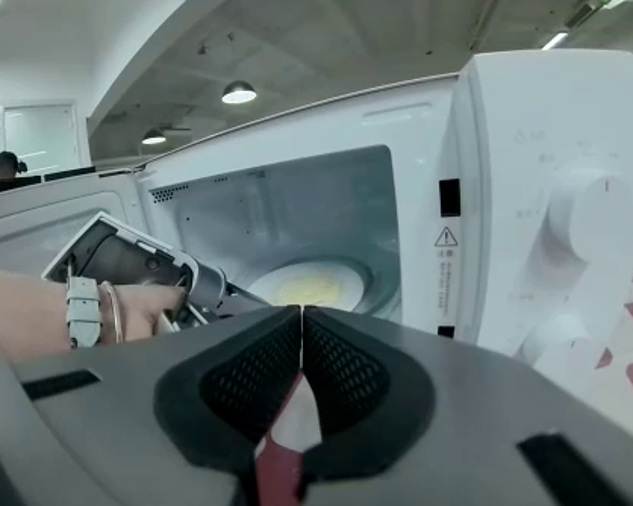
Q1. how far away is point 258,261 from the camera in this shot
Round it.
A1. 0.43 m

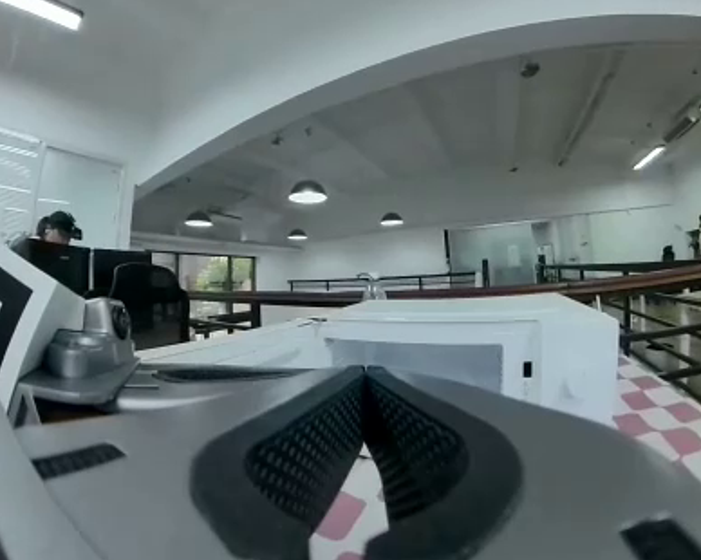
Q2. how far away is point 526,91 from the camera in this shot
Round it.
A2. 2.69 m

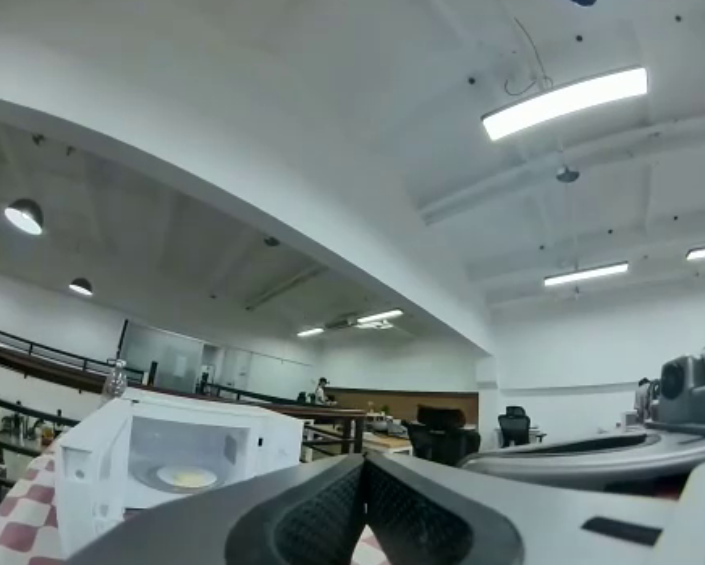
Q3. how far away is point 183,331 from the camera in this shot
Round it.
A3. 4.88 m

